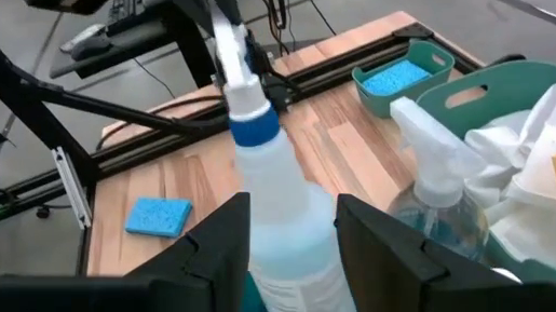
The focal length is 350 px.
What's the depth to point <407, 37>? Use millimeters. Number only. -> 730
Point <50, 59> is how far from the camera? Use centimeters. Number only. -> 321.5
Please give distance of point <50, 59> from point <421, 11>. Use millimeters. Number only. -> 3266
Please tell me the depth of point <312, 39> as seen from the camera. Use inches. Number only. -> 97.4
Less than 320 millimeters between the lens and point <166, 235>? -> no
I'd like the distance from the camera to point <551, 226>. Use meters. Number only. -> 0.380
